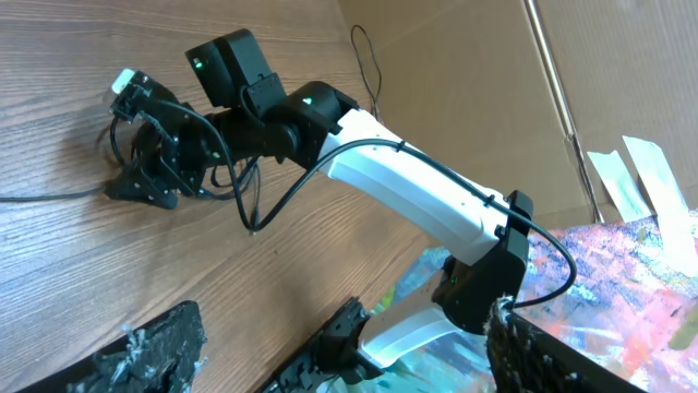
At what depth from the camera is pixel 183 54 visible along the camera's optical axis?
58.6 centimetres

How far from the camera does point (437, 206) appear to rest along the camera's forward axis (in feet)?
1.052

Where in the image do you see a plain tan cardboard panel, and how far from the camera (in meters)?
(458, 66), 0.879 meters

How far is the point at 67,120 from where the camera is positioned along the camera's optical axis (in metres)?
0.439

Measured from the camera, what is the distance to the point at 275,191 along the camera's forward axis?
26.40 inches

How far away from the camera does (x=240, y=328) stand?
0.554m

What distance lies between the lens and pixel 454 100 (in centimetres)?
91.2

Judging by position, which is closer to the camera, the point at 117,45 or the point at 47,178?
the point at 47,178

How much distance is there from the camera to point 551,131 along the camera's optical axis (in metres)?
0.816

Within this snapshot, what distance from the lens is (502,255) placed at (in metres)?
0.299

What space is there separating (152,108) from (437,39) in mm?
741

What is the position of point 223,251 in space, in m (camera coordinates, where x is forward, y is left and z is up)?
(0.561, 0.201, -0.087)

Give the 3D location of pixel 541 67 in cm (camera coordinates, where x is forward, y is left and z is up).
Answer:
(78.7, -42.9, 29.0)

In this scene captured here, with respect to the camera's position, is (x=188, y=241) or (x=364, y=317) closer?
(x=188, y=241)

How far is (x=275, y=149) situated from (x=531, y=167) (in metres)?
0.734

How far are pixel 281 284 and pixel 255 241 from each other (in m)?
0.091

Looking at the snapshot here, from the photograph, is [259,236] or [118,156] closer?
[118,156]

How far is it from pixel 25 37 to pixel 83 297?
12.67 inches
